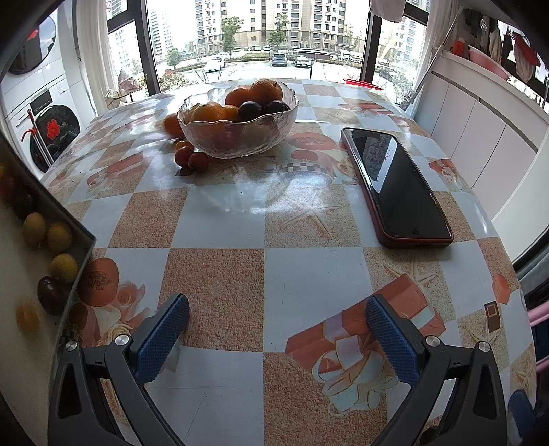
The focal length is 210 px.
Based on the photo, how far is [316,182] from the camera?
170 millimetres

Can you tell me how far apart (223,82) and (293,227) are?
44.0 cm

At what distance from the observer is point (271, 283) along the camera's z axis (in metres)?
0.119

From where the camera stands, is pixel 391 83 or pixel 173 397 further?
pixel 391 83

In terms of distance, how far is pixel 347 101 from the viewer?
0.296 metres

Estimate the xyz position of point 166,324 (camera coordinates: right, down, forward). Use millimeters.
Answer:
(-51, 41, 82)

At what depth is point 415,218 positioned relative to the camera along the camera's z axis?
5.41 inches

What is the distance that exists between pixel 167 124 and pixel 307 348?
0.261 meters

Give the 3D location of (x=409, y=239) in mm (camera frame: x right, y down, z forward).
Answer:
(92, 4, 127)

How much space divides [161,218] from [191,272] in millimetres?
58

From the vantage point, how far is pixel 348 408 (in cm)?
7.6

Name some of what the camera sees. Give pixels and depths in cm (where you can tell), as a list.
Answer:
- loose orange (171,124): 20.3 cm
- tabletop (308,271): 12.3 cm
- dark plum (51,292)
- grey tray (80,254)
- phone (394,185): 15.8 cm
- glass bowl (240,137)

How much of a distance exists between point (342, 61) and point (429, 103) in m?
1.206

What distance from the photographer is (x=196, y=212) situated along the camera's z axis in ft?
0.495

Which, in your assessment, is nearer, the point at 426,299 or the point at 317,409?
the point at 317,409

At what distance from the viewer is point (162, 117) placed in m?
0.275

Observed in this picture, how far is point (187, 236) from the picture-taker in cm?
13.8

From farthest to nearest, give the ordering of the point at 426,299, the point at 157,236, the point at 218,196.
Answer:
the point at 218,196 > the point at 157,236 > the point at 426,299
